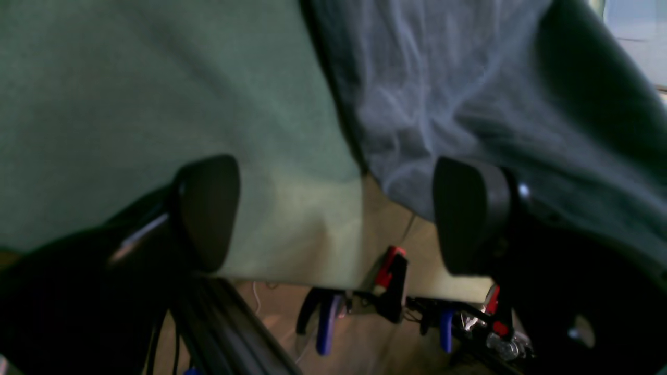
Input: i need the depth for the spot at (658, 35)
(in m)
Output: approx. 0.51m
